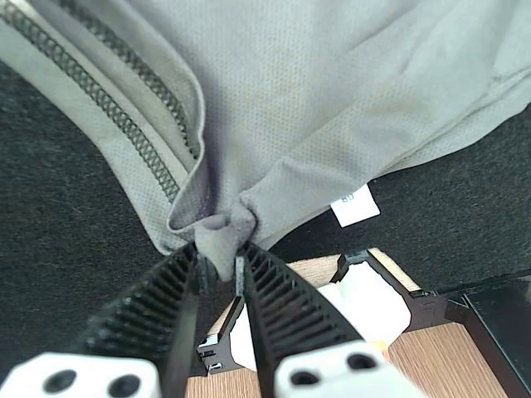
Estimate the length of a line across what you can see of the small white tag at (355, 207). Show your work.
True size ≈ 1.9 cm
Endpoints: (336, 217), (373, 199)
Size in pixels = √((373 - 336)² + (217 - 199)²) = 41 px
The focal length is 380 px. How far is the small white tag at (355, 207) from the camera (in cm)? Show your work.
Distance = focal length · true size / size in pixels = 380 · 1.9 / 41 = 17.6 cm
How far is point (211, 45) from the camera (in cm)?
12.8
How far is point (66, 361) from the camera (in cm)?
7.4
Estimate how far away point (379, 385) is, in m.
0.071
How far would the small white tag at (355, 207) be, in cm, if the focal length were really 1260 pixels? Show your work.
Distance = focal length · true size / size in pixels = 1260 · 1.9 / 41 = 58.4 cm
